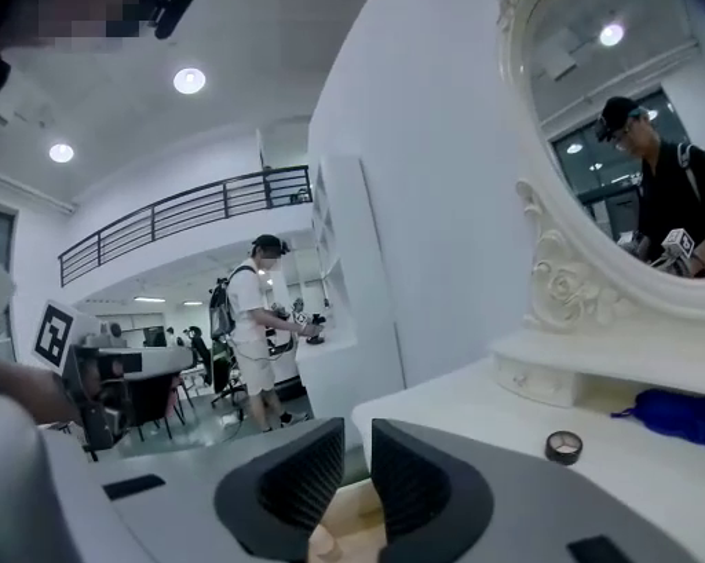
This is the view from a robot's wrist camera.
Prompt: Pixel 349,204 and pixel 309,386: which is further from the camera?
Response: pixel 349,204

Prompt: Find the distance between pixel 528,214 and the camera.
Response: 364 mm

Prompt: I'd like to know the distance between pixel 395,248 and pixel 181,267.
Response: 3905 mm

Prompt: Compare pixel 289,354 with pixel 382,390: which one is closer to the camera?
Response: pixel 382,390

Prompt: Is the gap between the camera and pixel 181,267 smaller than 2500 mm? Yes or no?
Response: no

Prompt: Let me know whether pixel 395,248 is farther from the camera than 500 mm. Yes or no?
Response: yes

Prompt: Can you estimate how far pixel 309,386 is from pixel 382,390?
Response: 440 mm

